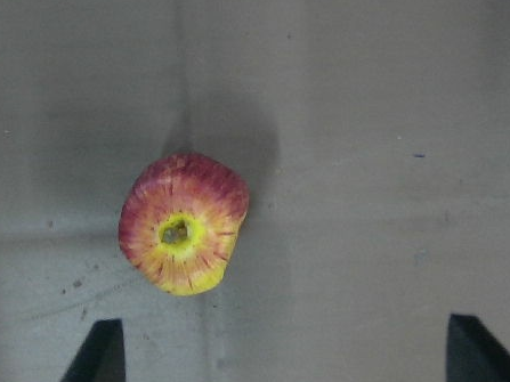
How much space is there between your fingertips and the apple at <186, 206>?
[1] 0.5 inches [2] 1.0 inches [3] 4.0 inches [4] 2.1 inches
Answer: 3
